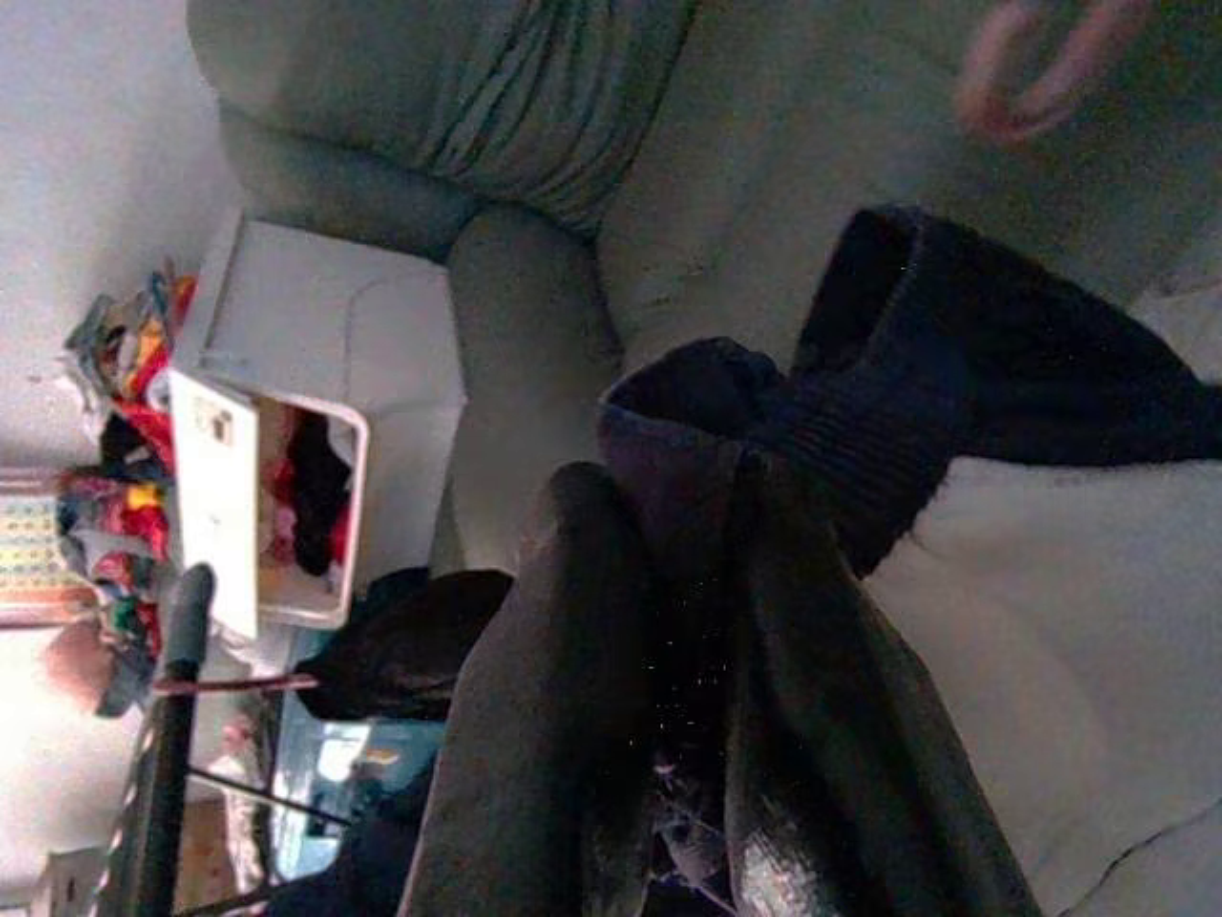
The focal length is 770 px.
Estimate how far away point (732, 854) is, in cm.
6.6
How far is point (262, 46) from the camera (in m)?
0.838
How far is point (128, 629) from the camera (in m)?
1.420
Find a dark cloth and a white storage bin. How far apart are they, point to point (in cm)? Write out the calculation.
Dark cloth: pixel (392, 663), depth ≈ 43.6 cm
White storage bin: pixel (329, 325), depth ≈ 82.1 cm
Gap across the image ≈ 31.3 cm
Depth gap = 82.1 - 43.6 = 38.5 cm
Total distance = √(gap across the image² + depth gap²) = √(31.3² + 38.5²) = 49.6 cm
